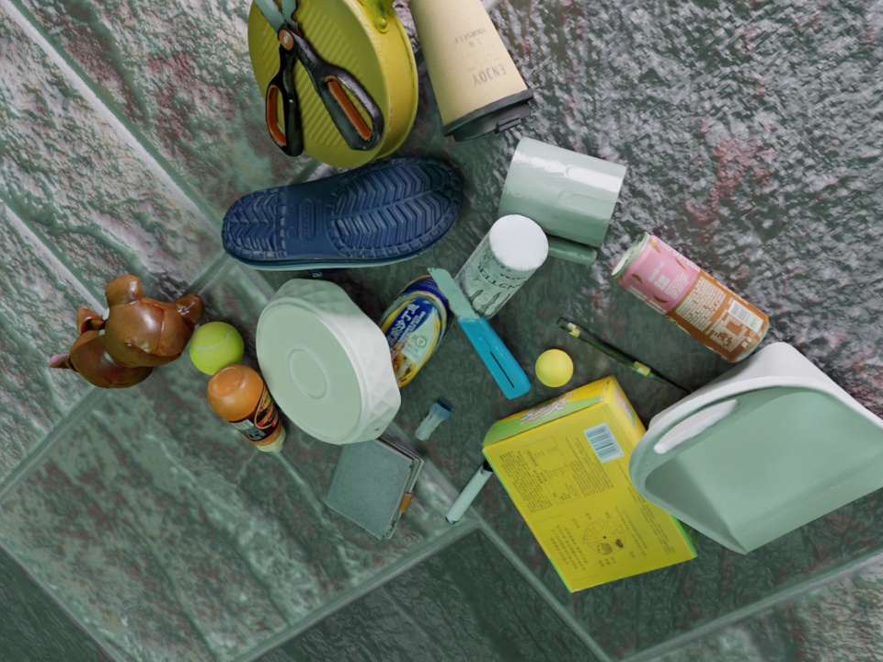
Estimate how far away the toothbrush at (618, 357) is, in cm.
89.2
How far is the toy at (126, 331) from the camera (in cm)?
103.1
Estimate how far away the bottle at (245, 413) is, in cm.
102.7
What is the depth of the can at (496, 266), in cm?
83.7
